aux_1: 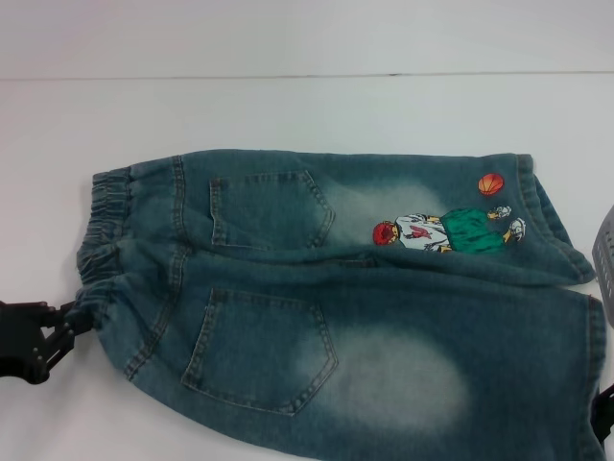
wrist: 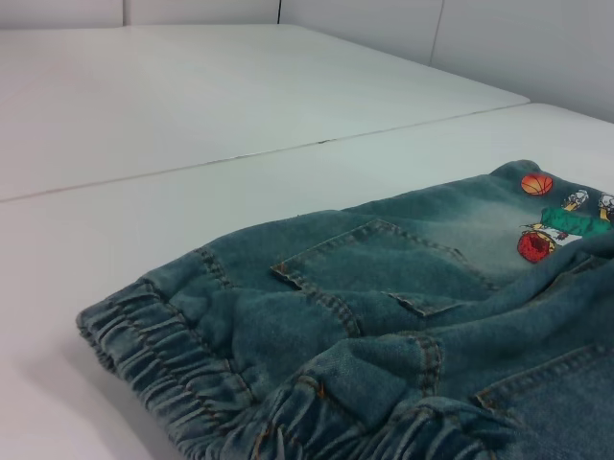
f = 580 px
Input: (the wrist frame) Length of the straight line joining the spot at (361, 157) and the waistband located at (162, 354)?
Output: approximately 38.2 cm
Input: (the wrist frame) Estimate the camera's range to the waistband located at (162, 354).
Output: approximately 28.5 cm
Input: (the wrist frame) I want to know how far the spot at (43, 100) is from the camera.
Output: approximately 63.5 cm
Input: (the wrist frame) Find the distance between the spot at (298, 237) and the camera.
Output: approximately 41.1 cm
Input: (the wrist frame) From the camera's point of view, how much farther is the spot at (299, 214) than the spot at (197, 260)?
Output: approximately 12.4 cm
